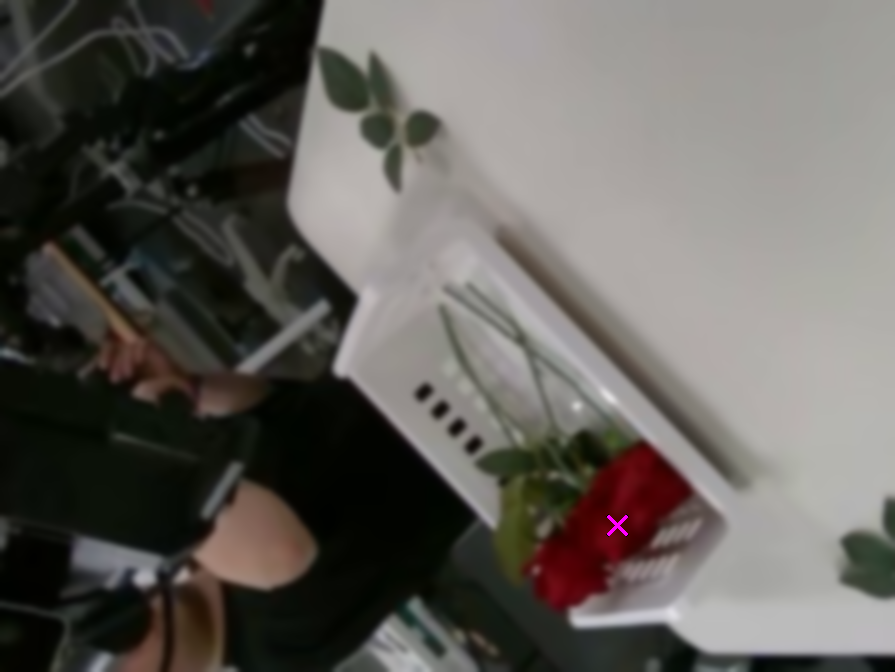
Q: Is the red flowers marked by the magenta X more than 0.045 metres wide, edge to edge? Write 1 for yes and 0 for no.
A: 1
